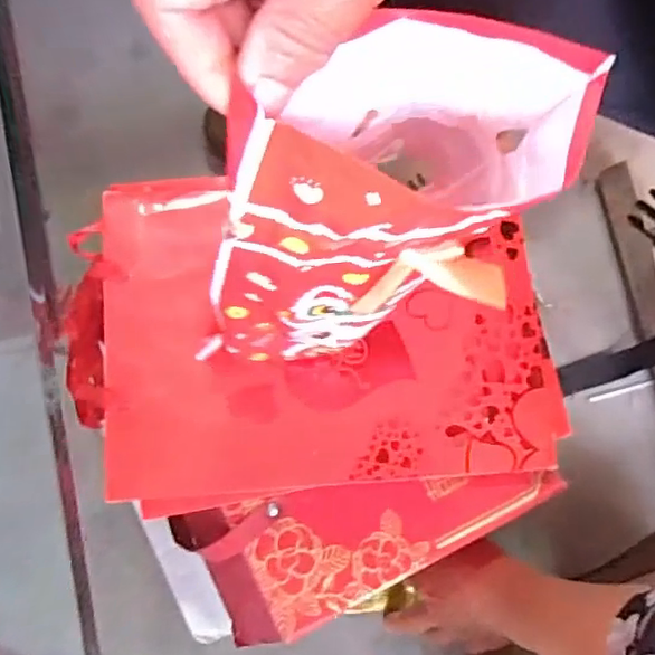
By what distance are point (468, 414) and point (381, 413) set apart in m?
0.053

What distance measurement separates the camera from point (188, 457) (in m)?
0.393

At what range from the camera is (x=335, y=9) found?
0.170 m

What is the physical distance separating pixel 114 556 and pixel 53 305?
0.239 metres

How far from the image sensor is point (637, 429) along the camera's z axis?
62.4 cm

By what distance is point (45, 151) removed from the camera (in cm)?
65.1

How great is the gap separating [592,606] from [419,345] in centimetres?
18.0

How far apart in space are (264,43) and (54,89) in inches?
22.99

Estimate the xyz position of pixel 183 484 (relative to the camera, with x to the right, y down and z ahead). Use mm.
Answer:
(-83, 91, 390)

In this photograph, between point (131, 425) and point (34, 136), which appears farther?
point (34, 136)

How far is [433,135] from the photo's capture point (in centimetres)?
30.6

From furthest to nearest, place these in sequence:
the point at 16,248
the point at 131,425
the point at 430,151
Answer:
the point at 16,248 → the point at 131,425 → the point at 430,151

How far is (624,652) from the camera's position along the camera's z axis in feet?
1.027

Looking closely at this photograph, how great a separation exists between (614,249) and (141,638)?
56.2 centimetres

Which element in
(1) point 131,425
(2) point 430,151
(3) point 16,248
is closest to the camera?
(2) point 430,151

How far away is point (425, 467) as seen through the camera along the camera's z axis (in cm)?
39.7

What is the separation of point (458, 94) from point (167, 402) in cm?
24.2

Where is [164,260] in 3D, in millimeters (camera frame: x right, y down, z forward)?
(-101, -41, 415)

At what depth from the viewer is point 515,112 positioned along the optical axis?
25.1 centimetres

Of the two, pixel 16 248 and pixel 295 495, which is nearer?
pixel 295 495

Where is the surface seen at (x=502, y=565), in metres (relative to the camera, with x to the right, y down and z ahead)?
(0.117, 0.159, 0.448)

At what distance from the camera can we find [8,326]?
629 mm
